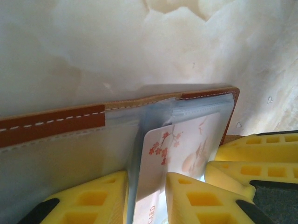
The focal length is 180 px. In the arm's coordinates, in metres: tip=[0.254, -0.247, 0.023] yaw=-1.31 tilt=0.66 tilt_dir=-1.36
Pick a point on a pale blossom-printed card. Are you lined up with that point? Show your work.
Pale blossom-printed card: pixel (151, 182)
Spot straight below the gripper: (147, 180)
Gap right in the picture ≈ -0.002 m
Gap up in the picture ≈ 0.005 m
Picture right, in the arm's axes = (cos(yaw), sin(yaw)) = (cos(-1.31), sin(-1.31)) = (0.258, -0.966)
Picture up, in the arm's axes = (-sin(yaw), cos(yaw)) = (0.966, 0.258)
Move = gap right × picture right + gap up × picture up = -0.002 × (0.258, -0.966) + 0.005 × (0.966, 0.258) = (0.004, 0.003) m
New position = tip + move = (0.254, -0.247) + (0.004, 0.003) = (0.258, -0.244) m
Length of the move = √(0.004² + 0.003²) = 0.005 m
Lined up (within 0.02 m)? 0.005 < 0.02, so yes
